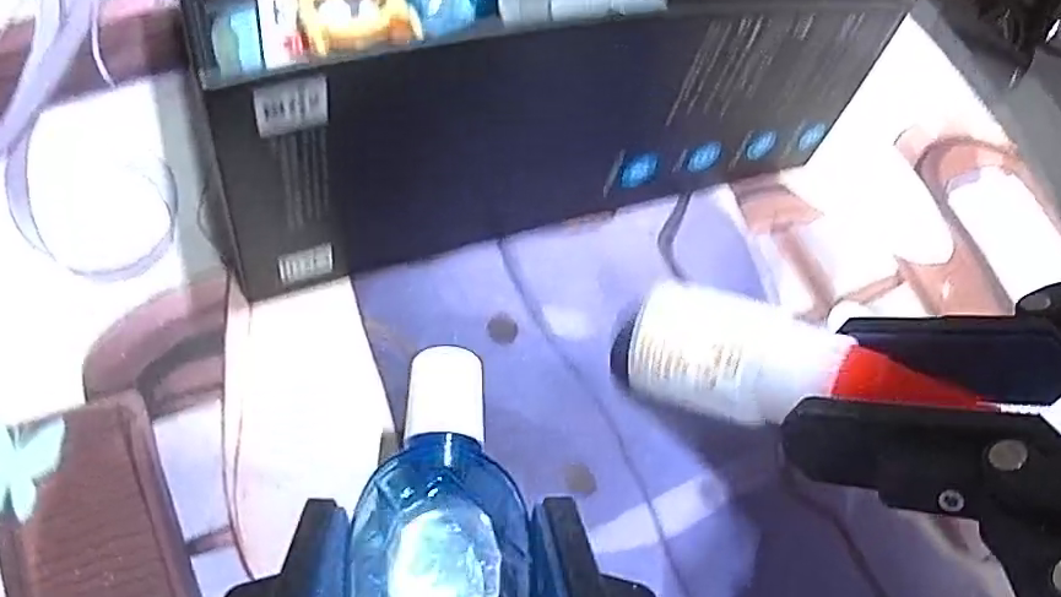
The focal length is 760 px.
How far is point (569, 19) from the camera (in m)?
0.130
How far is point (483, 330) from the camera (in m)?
0.180
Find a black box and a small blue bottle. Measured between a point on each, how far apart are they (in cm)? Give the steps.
Black box: pixel (388, 155), depth ~ 14.5 cm
Small blue bottle: pixel (436, 570), depth ~ 11.1 cm
Gap across the image ~ 7.1 cm
Depth gap = 14.5 - 11.1 = 3.4 cm
Total distance = sqrt(gap across the image**2 + depth gap**2) = sqrt(7.1**2 + 3.4**2) = 7.9 cm
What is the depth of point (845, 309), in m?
0.195
